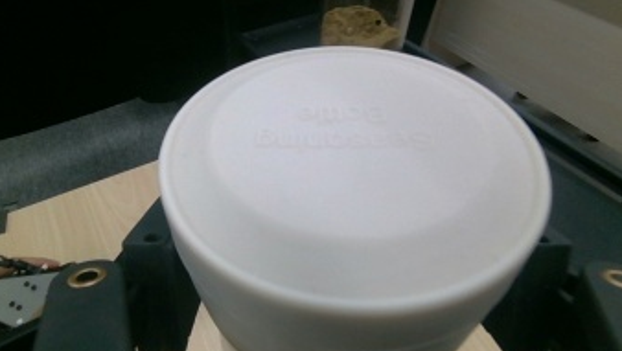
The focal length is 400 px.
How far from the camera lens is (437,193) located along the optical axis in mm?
62

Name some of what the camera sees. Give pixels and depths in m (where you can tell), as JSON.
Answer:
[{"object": "glass jar", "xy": [368, 8]}, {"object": "white jar", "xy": [356, 201], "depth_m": 0.060}]

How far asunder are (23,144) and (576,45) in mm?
2368

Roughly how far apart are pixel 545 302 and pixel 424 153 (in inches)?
1.50

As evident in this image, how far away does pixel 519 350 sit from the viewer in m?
0.080

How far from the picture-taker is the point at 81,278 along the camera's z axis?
0.219ft

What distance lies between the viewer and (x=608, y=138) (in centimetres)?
187.7

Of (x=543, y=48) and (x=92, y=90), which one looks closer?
(x=92, y=90)

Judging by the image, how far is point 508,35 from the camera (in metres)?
2.021

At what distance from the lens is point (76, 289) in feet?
0.205

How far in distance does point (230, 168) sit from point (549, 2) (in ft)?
7.265

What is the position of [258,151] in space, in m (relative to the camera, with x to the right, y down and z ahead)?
(-0.009, -0.004, 0.066)

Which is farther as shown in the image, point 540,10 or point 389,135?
point 540,10

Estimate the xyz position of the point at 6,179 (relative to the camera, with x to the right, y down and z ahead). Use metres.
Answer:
(-1.084, 0.013, 1.359)

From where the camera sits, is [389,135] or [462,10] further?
[462,10]

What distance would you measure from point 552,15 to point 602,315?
7.193 feet

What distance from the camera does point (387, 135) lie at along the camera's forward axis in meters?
0.070

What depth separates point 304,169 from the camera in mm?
64
